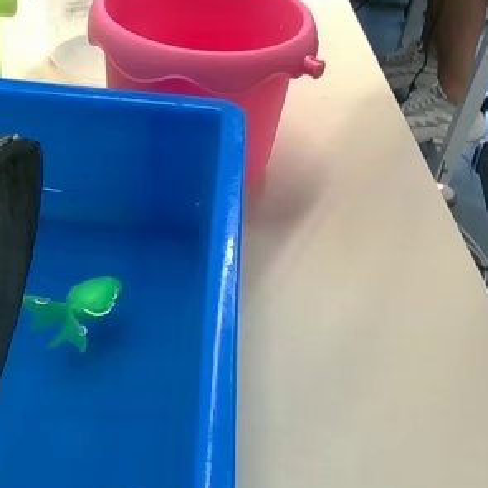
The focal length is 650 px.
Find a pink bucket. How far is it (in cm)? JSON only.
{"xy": [200, 32], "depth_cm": 39.9}
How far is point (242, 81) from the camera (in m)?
0.313
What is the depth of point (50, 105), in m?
0.286
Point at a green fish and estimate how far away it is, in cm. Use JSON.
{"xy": [90, 300], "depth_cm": 26.2}
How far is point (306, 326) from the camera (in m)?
0.305
